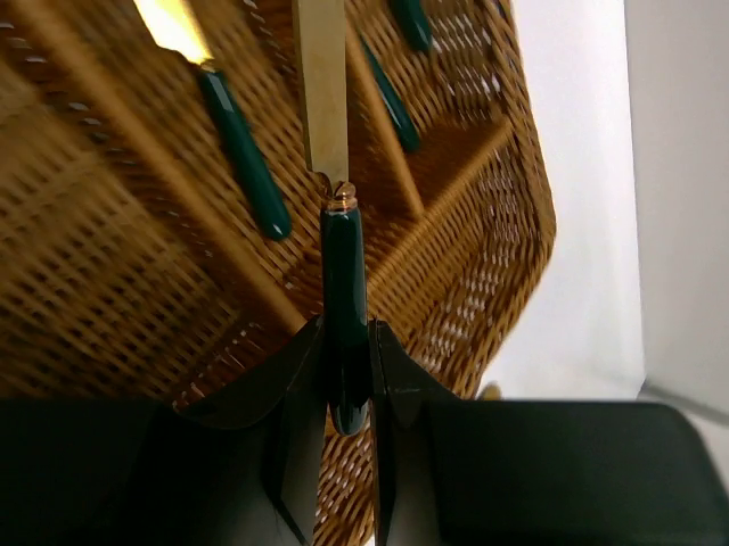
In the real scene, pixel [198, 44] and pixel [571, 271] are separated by 45.9 centimetres, point to point.
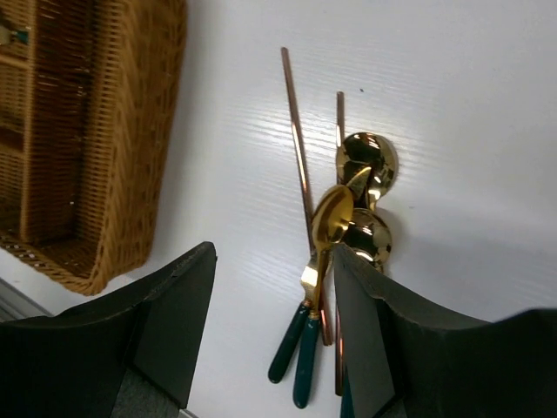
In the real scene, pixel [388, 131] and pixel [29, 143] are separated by 32.0 centimetres, point to point.
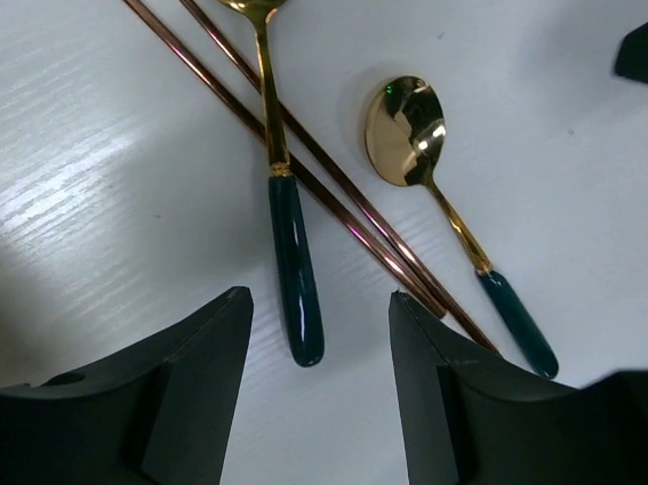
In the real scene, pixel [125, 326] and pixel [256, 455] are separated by 8.6 centimetres, point to point.
